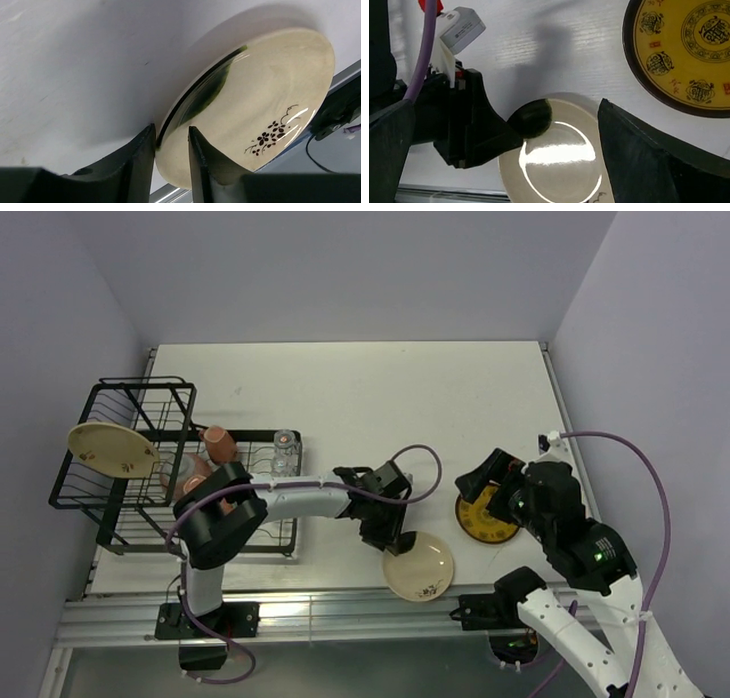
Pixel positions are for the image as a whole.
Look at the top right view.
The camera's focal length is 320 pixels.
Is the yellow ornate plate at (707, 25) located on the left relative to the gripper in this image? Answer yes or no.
No
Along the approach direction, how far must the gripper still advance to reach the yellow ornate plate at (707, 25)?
About 0.134 m along the axis.
